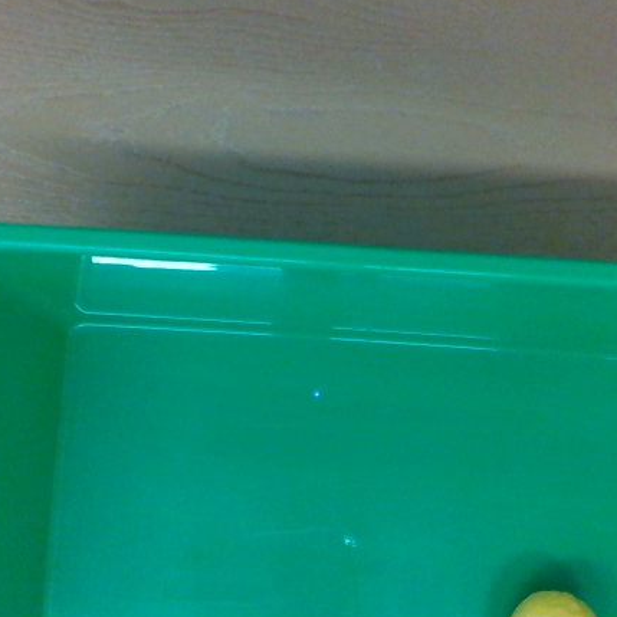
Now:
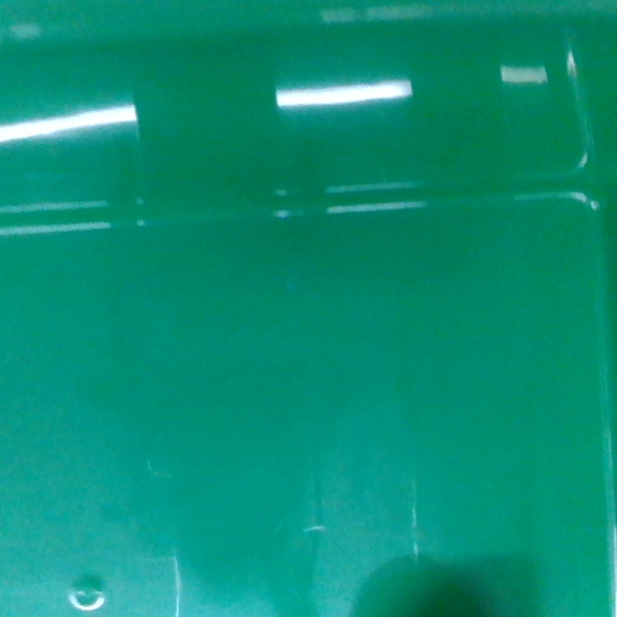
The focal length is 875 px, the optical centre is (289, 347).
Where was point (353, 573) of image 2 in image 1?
[497, 553]
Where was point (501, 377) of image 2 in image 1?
[593, 455]
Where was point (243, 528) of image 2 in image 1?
[439, 517]
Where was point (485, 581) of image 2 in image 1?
[572, 572]
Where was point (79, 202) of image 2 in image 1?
[381, 329]
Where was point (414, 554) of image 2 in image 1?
[533, 548]
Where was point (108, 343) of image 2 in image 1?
[382, 403]
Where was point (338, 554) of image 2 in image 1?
[490, 541]
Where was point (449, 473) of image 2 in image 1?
[558, 505]
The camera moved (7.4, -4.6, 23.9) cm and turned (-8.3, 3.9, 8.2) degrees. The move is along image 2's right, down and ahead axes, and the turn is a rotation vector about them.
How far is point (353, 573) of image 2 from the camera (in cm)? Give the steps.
In image 1: (497, 553)
Lens distortion: small
Without the rotation = (497, 553) rotated by (8.3, -3.9, -8.2) degrees = (449, 395)
Shift in y = 395 - 573 = -178 px
Pixels from centre = 395 - 347 = 48 px
Depth = (focal length * move down - pixels from centre * move ahead) / shift = (875 * (-4.6) - 48 * 23.9) / (-178) = (-4025 - 1147.2) / (-178) = -5172.2 / (-178) = 29.1 cm
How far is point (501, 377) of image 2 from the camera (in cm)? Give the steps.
In image 1: (593, 455)
Lens distortion: small
Without the rotation = (593, 455) rotated by (8.3, -3.9, -8.2) degrees = (530, 288)
Shift in y = 288 - 377 = -89 px
Pixels from centre = 288 - 347 = -59 px
Depth = (focal length * move down - pixels from centre * move ahead) / shift = (875 * (-4.6) - (-59) * 23.9) / (-89) = (-4025 - (-1410.1)) / (-89) = -2614.9 / (-89) = 29.4 cm
